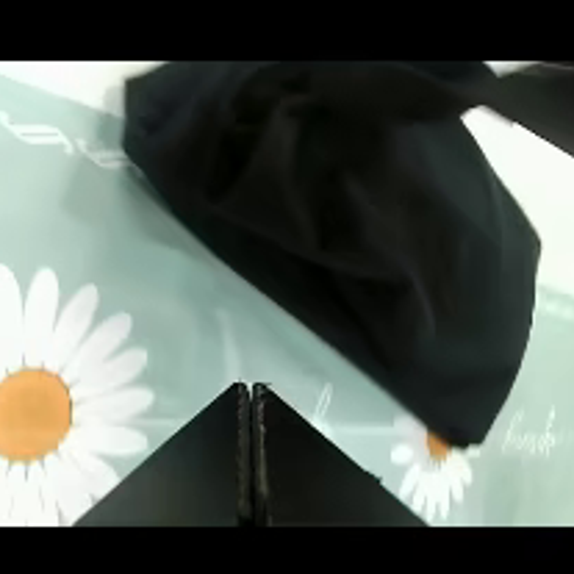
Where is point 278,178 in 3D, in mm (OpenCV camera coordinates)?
(-5, -59, 363)

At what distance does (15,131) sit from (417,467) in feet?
1.14

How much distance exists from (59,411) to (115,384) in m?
0.03

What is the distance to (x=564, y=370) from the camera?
641 mm

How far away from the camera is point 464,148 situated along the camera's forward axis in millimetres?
492

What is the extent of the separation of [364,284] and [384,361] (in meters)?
0.06

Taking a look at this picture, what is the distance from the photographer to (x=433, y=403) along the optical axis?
0.48 m

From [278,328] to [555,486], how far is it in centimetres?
40.2

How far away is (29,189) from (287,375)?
0.576 feet

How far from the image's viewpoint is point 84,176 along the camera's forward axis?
290 mm

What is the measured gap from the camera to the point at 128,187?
305 millimetres

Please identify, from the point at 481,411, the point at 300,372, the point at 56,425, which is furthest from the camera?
the point at 481,411

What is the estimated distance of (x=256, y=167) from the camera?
353 millimetres

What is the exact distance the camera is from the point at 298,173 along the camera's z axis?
0.38 m

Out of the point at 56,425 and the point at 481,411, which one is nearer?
the point at 56,425

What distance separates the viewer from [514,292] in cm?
54.7

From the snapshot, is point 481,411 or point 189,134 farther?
point 481,411

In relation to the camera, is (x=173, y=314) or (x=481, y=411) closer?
(x=173, y=314)

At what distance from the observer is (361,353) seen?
42.6cm

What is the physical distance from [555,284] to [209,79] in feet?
1.37

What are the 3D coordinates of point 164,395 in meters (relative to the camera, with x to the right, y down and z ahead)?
(-0.059, 0.052, 0.319)

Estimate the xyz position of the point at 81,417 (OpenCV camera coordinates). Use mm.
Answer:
(-90, 57, 287)

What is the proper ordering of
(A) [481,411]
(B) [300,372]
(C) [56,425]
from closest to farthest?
(C) [56,425]
(B) [300,372]
(A) [481,411]
